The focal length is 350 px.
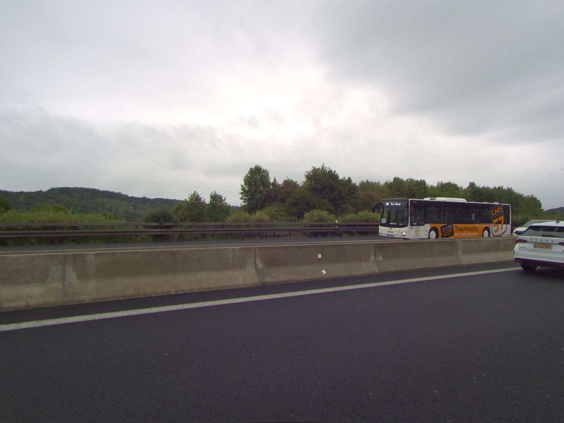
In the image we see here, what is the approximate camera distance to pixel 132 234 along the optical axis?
21.4m

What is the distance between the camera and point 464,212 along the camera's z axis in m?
25.6

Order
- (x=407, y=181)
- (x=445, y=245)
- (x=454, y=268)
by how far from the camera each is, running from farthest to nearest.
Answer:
(x=407, y=181) → (x=445, y=245) → (x=454, y=268)

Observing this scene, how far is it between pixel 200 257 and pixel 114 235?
53.5 ft

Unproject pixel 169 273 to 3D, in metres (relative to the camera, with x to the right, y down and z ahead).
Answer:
(-2.13, 1.12, 6.63)

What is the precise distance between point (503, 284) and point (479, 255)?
274 centimetres

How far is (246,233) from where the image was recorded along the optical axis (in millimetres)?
25373

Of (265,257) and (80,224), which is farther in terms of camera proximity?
(80,224)

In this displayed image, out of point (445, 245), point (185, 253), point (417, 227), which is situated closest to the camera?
point (185, 253)

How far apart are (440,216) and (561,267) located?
16.6m

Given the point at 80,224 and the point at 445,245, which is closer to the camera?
the point at 445,245

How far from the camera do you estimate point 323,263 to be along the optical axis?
8441mm

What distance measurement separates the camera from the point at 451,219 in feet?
83.4

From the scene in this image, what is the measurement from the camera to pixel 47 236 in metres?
19.7

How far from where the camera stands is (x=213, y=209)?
50164mm

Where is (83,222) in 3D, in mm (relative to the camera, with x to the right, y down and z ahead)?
(-11101, 580, 19640)

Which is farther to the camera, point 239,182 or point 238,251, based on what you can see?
point 239,182

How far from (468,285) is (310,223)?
20.4 metres

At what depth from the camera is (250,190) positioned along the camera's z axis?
197 ft

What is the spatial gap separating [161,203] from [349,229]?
612 inches

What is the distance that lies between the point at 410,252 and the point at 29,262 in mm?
8960

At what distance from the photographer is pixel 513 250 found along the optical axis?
8.91 meters

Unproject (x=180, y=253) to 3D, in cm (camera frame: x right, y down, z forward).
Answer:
(-198, 80, 684)
